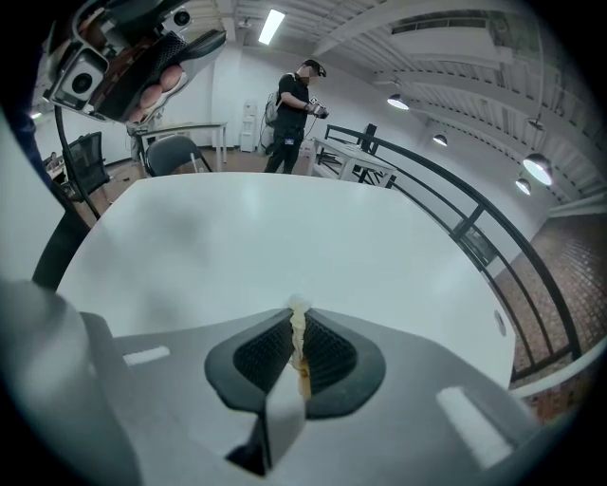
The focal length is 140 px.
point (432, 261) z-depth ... 19.5 cm
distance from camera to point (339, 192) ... 29.4 cm
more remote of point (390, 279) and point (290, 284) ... Point (390, 279)
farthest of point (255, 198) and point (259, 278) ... Point (255, 198)
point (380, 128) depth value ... 342.4 cm
